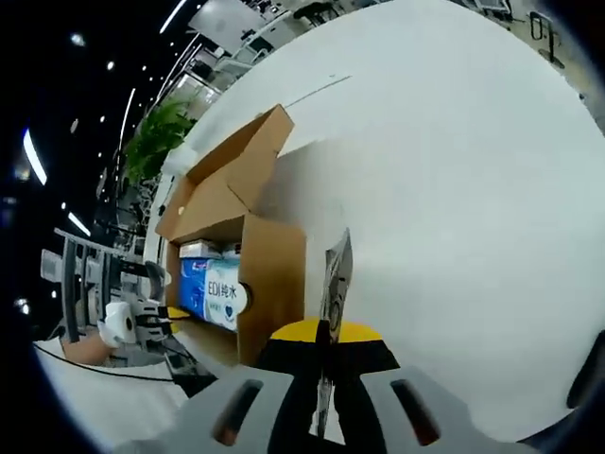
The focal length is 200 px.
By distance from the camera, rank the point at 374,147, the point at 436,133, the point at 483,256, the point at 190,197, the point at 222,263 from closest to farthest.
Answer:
the point at 483,256
the point at 436,133
the point at 374,147
the point at 222,263
the point at 190,197

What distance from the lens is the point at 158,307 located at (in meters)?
0.261

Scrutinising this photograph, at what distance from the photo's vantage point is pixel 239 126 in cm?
48.3

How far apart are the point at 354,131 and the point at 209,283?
29.0cm

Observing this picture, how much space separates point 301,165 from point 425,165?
17.7 centimetres

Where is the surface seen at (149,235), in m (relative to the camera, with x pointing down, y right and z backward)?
(0.031, -1.128, -0.986)

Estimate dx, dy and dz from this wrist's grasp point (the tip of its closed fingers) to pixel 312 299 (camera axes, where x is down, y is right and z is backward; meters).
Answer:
(0.023, -0.018, -0.094)

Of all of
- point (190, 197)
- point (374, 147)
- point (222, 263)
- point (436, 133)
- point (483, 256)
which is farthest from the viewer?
point (190, 197)

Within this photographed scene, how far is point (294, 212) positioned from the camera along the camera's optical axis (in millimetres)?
270

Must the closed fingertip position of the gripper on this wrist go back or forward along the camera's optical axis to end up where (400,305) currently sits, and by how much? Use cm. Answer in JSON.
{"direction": "forward", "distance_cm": 4.1}

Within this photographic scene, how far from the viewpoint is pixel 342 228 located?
0.733 ft

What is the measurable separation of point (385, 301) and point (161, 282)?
79.2 centimetres

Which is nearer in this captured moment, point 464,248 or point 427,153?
point 464,248

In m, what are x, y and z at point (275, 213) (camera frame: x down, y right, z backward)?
(-0.027, -0.063, -0.291)

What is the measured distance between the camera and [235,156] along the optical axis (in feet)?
1.044

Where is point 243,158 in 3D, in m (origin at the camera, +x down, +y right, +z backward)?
(-0.067, -0.068, -0.165)

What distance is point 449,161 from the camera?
17.0 cm

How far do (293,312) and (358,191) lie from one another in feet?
0.502

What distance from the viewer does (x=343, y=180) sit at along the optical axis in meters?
0.238

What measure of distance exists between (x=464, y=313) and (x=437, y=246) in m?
0.070

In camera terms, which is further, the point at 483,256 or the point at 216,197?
the point at 216,197

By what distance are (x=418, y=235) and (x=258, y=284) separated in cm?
15.6

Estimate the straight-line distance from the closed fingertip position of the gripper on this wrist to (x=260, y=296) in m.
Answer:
0.074

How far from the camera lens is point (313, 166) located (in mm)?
273

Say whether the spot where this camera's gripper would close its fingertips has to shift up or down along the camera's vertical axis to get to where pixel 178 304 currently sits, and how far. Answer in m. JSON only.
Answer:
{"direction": "down", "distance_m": 0.090}

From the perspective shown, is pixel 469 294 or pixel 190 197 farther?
pixel 190 197

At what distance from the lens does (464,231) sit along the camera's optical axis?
15.0 cm
